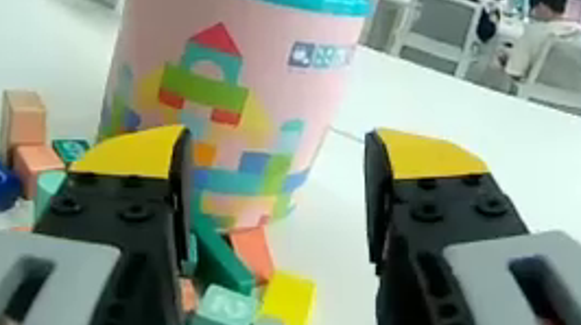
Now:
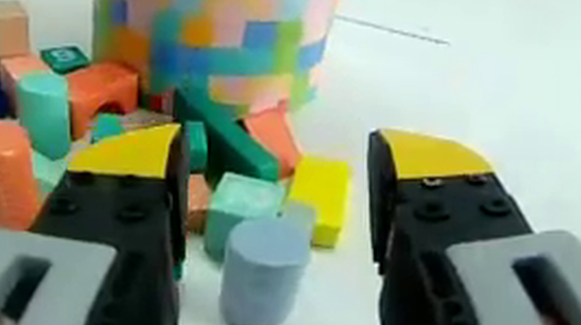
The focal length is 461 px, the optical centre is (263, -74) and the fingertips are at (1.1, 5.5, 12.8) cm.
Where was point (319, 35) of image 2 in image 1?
[305, 166]
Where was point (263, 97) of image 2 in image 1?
[248, 213]
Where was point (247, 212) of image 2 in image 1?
[226, 321]
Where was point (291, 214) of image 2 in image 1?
out of view
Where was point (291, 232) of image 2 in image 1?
out of view
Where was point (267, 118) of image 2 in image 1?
[249, 235]
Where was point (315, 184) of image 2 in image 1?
[284, 298]
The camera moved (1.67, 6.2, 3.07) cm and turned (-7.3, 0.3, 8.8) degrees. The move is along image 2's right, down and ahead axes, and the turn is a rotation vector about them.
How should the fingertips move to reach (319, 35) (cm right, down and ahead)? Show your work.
Same point in image 1: (305, 166)
Lens distortion: too large to triangulate
Depth ≈ 32.1 cm
Right of the camera ≈ 4.1 cm
Down from the camera ≈ 7.9 cm
Offset = (right, down, depth) - fingertips = (4.1, 7.9, 32.1) - (1.1, 5.5, 12.8) = (3.0, 2.4, 19.3) cm
Would the fingertips close on that exact spot? no
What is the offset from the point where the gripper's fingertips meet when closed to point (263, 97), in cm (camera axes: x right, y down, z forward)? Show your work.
Same point in image 1: (248, 213)
Lens distortion: too large to triangulate
Depth ≈ 29.9 cm
Right of the camera ≈ 0.0 cm
Down from the camera ≈ 11.7 cm
Offset = (right, down, depth) - fingertips = (0.0, 11.7, 29.9) - (1.1, 5.5, 12.8) = (-1.1, 6.2, 17.1) cm
Would the fingertips close on that exact spot? no
